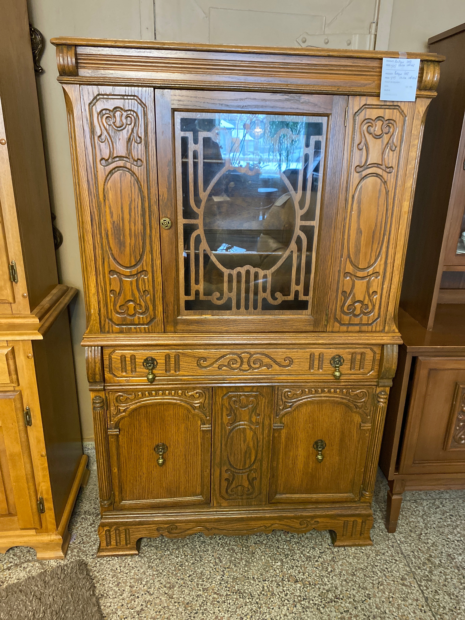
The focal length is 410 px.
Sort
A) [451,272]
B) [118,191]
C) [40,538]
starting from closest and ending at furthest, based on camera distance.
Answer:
1. [118,191]
2. [40,538]
3. [451,272]

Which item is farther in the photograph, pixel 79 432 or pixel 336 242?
pixel 79 432

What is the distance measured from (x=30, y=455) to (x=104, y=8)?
1.75 meters

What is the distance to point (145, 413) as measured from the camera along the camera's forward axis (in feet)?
4.92

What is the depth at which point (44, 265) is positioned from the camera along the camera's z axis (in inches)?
62.8

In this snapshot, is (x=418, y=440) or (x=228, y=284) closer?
(x=228, y=284)

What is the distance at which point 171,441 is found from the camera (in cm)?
154

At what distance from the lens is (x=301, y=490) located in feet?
5.41

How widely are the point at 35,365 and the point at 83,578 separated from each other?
2.73ft

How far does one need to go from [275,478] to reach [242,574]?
0.38m

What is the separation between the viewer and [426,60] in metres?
1.24

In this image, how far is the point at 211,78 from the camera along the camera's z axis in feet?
3.98

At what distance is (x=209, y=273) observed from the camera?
4.60ft

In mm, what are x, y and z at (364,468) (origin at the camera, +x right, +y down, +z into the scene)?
(532, 640, 1632)

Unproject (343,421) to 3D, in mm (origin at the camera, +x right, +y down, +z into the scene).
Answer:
(433, 436, 1579)

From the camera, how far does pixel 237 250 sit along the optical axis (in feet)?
4.60

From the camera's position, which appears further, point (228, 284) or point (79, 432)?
point (79, 432)

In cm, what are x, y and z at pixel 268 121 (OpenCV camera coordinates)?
(11, -60, 128)

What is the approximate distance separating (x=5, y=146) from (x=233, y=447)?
4.28 feet

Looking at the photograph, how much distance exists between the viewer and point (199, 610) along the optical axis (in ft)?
4.71

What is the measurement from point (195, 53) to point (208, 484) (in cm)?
150

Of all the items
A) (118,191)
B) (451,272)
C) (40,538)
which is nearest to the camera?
(118,191)

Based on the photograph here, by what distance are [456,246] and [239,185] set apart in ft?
3.04
